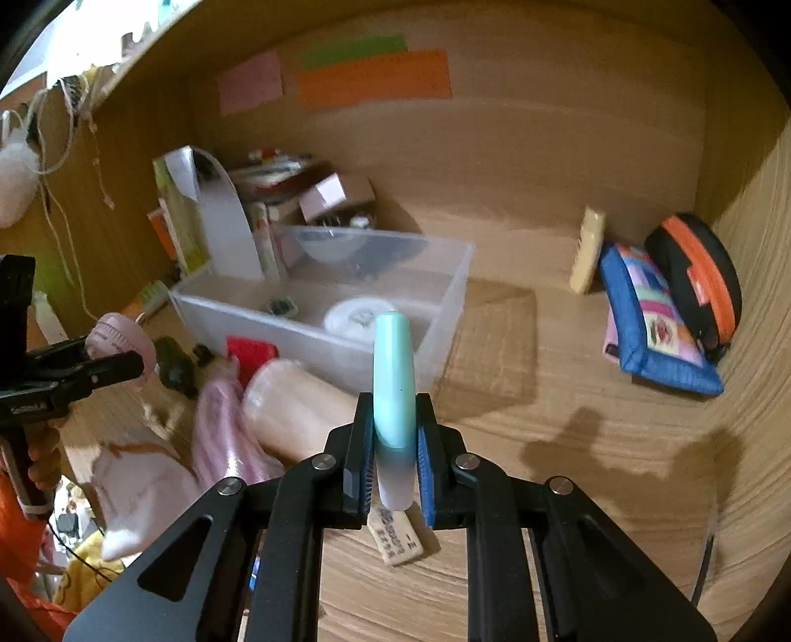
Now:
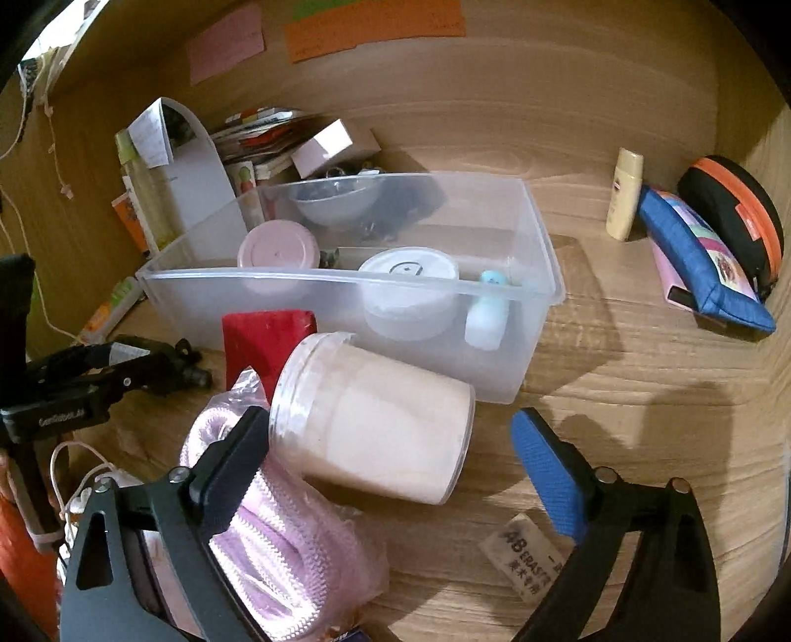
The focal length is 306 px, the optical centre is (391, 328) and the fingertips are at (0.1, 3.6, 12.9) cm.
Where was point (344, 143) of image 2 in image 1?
[339, 196]
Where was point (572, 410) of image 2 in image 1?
[466, 437]
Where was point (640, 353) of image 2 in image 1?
[553, 401]
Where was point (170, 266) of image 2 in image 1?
[192, 293]
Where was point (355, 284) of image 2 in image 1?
[302, 333]
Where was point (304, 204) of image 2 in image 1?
[304, 243]
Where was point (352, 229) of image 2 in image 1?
[341, 268]
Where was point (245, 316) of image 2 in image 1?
[239, 339]
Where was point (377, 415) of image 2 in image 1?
[300, 413]
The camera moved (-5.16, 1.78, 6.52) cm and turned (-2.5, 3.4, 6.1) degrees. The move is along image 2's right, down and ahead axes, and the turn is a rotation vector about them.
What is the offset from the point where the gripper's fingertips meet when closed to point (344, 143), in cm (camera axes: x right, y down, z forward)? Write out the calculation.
Match in image 1: (339, 196)
Lens distortion: too large to triangulate
Estimated depth ≈ 25.6 cm
Right of the camera ≈ -4.6 cm
Down from the camera ≈ -18.0 cm
From the fingertips = (right, down, depth) − fingertips = (-4.6, -18.0, 25.6) − (0.1, 3.6, 12.9) = (-4.7, -21.6, 12.7) cm
Between the fingers? no
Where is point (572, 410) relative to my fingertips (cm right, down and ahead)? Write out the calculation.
Match in image 1: (466, 437)
Lens distortion: too large to triangulate
Estimated depth ≈ 14.3 cm
Right of the camera ≈ 10.0 cm
Down from the camera ≈ 4.5 cm
From the fingertips = (right, down, depth) − fingertips = (10.0, 4.5, 14.3) − (0.1, 3.6, 12.9) = (9.9, 0.9, 1.4) cm
Between the fingers? no
